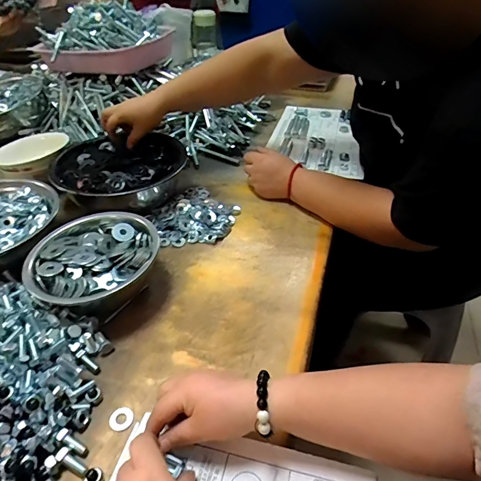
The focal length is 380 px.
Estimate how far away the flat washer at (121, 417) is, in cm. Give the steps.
Edges: (108, 419), (133, 419)
Physical size ≈ 2.6 cm
Size in the image = 133 - 108 = 25 px
Distance from the camera = focal length · physical size / size in the image = 380 · 2.6 / 25 = 39.5 cm
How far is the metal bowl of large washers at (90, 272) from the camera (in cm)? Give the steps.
Edges: (22, 265), (153, 265)
Physical size ≈ 18.1 cm
Size in the image = 153 - 22 = 131 px
Distance from the camera = focal length · physical size / size in the image = 380 · 18.1 / 131 = 52.5 cm
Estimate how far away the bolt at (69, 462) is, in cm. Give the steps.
Edges: (57, 451), (85, 475)
Physical size ≈ 3.5 cm
Size in the image = √((85 - 57)² + (475 - 451)²) = 37 px
Distance from the camera = focal length · physical size / size in the image = 380 · 3.5 / 37 = 35.9 cm
